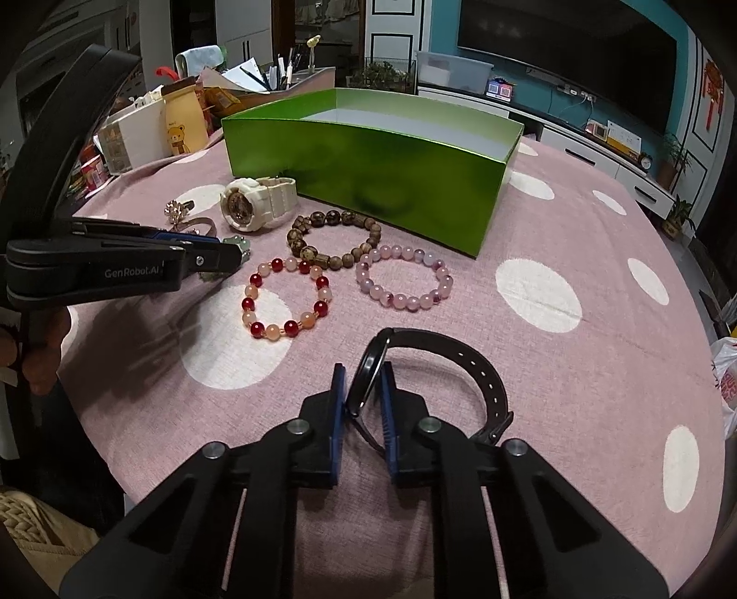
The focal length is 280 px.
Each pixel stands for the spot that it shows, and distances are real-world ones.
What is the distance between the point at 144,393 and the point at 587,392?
10.00 inches

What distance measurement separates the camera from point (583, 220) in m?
0.251

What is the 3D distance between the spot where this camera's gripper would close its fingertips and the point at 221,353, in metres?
0.080

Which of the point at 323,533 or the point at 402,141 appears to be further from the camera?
the point at 402,141

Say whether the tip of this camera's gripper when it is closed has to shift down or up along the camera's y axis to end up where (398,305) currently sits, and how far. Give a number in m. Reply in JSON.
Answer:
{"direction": "up", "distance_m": 0.033}

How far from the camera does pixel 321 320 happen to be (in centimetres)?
15.5

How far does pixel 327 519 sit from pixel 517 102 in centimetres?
229.9

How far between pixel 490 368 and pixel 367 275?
92mm

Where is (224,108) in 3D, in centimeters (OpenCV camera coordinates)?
(-27.6, -37.4, 41.5)

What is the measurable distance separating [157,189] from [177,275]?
30.3cm

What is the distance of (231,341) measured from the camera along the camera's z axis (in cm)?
14.4

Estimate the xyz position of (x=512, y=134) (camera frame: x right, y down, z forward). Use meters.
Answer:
(0.177, -0.197, 0.265)

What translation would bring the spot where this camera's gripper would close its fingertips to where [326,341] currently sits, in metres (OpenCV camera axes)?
(-0.021, -0.014, 0.017)

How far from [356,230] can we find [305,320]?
0.299ft

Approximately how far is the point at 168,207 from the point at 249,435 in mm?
230

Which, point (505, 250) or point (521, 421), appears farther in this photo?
point (505, 250)

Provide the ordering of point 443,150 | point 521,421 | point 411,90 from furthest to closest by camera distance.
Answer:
1. point 411,90
2. point 443,150
3. point 521,421

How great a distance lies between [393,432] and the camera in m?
0.074

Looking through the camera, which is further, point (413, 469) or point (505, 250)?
point (505, 250)

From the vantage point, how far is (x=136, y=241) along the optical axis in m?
0.084

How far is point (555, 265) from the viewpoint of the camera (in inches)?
7.60

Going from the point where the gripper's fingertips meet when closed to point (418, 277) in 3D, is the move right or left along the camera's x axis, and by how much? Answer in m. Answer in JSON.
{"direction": "right", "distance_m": 0.033}

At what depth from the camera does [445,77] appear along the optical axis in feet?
4.383

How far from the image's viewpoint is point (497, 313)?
0.526 ft

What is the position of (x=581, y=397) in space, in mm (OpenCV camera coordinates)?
(124, 56, 120)

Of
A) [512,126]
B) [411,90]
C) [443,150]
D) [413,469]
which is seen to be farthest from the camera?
[411,90]

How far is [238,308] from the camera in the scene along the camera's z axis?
159mm
